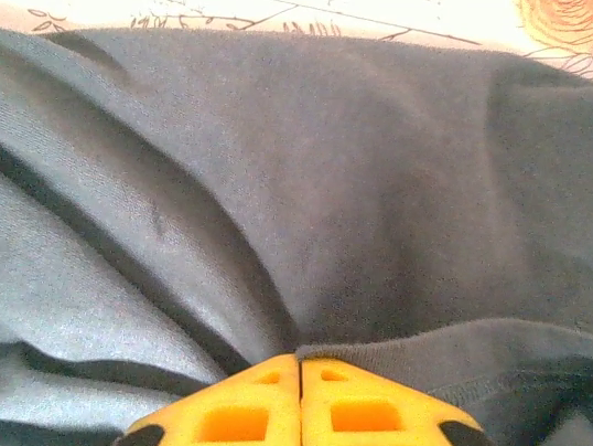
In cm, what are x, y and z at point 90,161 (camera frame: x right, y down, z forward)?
(-5.6, -1.7, 11.6)

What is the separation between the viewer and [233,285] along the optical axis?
118 mm

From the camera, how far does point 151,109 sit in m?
0.125

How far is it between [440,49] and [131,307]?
0.123m

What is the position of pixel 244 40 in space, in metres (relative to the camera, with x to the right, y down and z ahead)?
(-0.016, -0.056, 0.129)

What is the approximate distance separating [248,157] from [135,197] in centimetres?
3.3

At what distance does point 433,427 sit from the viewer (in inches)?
2.47

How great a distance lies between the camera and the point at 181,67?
5.01 inches

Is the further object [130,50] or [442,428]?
[130,50]

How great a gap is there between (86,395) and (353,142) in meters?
0.104

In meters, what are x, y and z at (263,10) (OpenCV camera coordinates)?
(-0.011, -0.075, 0.148)

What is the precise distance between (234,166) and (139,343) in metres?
0.056

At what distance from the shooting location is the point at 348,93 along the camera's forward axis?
12.6cm

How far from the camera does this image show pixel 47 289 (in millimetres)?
120

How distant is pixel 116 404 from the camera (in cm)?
12.0

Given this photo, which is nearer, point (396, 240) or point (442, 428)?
point (442, 428)

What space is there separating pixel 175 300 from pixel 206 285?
0.038 feet

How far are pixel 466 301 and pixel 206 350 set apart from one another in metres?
0.075

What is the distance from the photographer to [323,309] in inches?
4.85

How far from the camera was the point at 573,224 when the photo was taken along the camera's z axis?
0.125 metres

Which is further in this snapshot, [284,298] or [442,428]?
[284,298]
